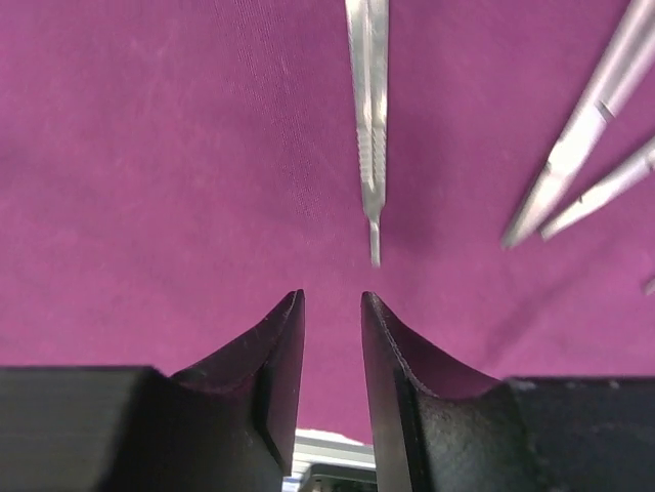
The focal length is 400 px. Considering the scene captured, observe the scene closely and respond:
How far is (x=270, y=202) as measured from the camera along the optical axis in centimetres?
15.7

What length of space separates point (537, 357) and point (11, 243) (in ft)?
0.885

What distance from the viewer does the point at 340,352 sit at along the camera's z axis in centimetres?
22.7

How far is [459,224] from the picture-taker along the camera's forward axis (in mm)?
162

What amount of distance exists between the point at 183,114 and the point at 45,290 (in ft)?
0.437

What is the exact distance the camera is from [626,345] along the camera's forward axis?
0.702 feet

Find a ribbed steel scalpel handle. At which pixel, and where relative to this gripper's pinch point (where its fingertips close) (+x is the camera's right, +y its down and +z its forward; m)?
(368, 114), offset (0.012, -0.063, -0.018)

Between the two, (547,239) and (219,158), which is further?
(547,239)

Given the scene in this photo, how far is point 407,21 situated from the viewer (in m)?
0.112

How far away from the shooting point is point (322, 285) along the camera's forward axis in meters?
0.190

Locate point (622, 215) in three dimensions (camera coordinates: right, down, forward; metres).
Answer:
(0.112, -0.014, 0.155)

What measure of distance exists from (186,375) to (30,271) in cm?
16.8

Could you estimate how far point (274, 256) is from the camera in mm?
178

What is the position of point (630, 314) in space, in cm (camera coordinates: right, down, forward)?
(14.6, 3.0, 19.6)

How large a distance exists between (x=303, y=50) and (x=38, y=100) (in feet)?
0.295

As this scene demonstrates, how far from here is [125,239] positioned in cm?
17.3

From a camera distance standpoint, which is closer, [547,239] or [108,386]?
[108,386]

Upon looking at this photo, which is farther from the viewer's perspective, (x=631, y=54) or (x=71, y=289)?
(x=71, y=289)
